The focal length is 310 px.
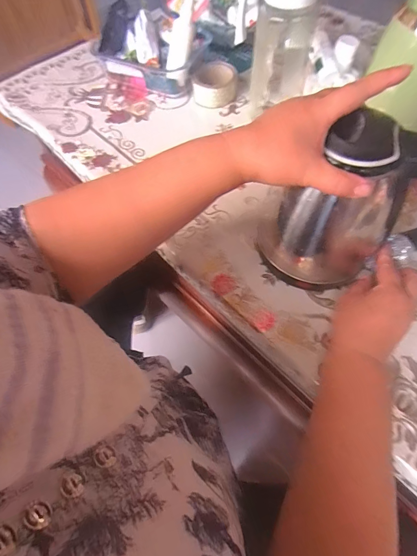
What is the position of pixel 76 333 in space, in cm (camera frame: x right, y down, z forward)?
(-9.6, 4.0, 22.2)

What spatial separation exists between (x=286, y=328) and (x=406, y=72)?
27.8cm

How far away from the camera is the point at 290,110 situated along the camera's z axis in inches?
10.71

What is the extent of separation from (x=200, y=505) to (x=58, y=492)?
9.0 cm

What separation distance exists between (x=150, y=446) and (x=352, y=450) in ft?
0.564

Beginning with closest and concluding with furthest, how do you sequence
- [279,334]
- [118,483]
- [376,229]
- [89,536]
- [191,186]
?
1. [89,536]
2. [118,483]
3. [191,186]
4. [376,229]
5. [279,334]

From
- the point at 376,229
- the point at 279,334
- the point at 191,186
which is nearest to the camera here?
the point at 191,186

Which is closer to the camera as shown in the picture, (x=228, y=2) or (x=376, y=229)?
(x=376, y=229)

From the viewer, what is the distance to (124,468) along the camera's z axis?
196 mm

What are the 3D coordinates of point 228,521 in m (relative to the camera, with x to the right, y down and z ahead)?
(0.014, 0.169, 0.213)

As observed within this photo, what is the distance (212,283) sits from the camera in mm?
425

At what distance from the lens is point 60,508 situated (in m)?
0.168

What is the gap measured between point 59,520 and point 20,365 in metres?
0.084

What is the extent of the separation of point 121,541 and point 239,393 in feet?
2.251

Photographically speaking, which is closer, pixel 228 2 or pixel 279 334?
pixel 279 334

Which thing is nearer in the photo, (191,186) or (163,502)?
(163,502)

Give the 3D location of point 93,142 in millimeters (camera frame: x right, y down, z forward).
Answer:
(-210, -246, 559)

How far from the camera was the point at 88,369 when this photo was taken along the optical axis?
210 millimetres

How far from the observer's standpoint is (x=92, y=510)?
169 mm

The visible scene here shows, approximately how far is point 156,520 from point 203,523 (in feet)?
0.109

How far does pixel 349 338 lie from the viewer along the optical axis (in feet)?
1.039

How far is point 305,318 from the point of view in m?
0.396

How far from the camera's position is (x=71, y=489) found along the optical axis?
175 mm
